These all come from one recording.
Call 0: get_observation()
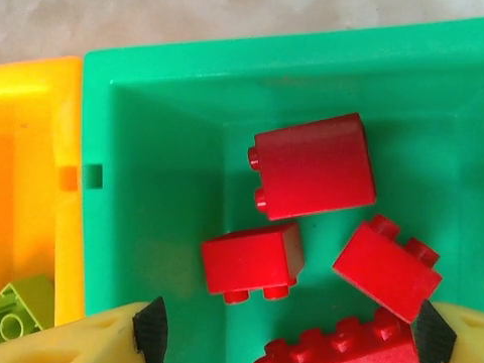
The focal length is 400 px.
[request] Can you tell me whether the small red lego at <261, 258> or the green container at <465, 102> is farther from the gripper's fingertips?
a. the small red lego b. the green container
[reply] b.
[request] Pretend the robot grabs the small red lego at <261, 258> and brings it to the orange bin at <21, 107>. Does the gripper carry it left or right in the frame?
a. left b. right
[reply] a.
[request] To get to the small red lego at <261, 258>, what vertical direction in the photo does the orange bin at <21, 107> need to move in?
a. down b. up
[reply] a.
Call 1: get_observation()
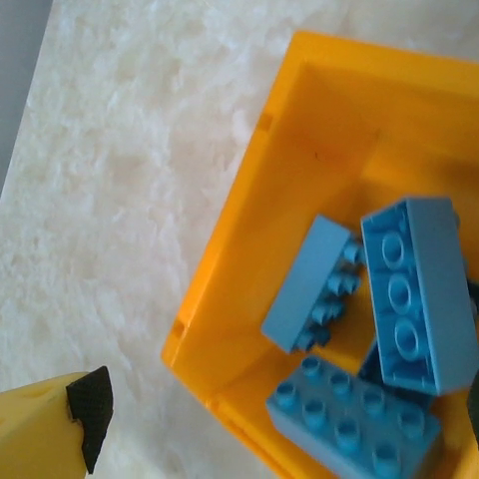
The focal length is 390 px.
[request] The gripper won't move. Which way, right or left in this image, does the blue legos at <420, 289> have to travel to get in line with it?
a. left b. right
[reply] a.
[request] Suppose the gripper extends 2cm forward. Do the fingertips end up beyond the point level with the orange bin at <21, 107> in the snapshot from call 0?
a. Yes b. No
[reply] b.
